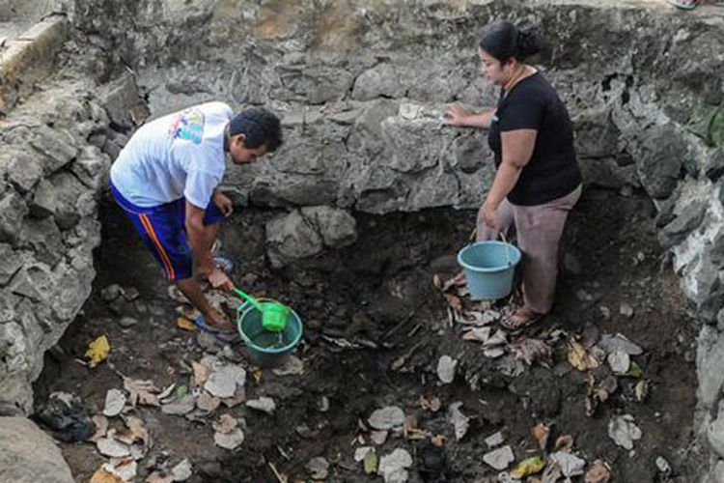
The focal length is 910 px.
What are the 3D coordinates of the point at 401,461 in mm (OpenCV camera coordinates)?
(221, 1242, 5160)

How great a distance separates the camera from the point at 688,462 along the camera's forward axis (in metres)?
4.68

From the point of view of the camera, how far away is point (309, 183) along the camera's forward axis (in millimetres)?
5520

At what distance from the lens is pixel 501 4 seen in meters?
5.30

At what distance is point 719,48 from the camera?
493 cm

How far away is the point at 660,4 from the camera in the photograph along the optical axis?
5.25 metres

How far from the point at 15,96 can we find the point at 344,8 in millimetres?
1957

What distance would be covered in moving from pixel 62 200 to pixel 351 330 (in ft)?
6.08

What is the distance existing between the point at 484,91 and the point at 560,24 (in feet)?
1.88

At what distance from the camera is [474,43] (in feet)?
17.7

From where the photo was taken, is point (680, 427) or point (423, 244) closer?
point (680, 427)

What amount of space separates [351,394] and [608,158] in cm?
207

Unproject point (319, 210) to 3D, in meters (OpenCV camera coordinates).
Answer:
(-0.26, -0.19, 5.57)

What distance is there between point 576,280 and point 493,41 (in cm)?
173

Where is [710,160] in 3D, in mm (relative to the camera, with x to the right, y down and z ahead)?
(1851, -428, 4840)

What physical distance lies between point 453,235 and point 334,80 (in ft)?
3.92

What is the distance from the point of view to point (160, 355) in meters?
5.12

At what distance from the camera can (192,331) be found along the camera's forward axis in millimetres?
5301

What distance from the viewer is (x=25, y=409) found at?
433 cm

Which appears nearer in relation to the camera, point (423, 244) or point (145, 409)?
point (145, 409)
